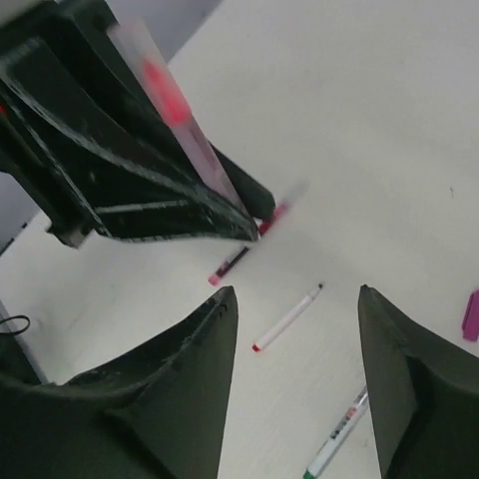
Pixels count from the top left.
If the photo is trimmed a little at a time from the top, which of the pale pen at (288, 315) or the green-tipped white pen at (339, 434) gets cut off first?
Answer:
the pale pen
To approach the magenta cap at (476, 314) from its side facing away from the gripper, should you come in from the left or right, in the camera's view?
Answer:
right
If this photo were mirrored horizontally, would the magenta cap at (476, 314) appear to the right or left of the green-tipped white pen at (339, 434)?
Answer:
left
In top-left-origin pixel coordinates, is the y of the pale pen at (288, 315) minus the y of the green-tipped white pen at (339, 434) negative or positive?
Answer:
negative
Which way, right or left, is the correct direction to pan the camera to centre the green-tipped white pen at (339, 434)?
Answer:
right
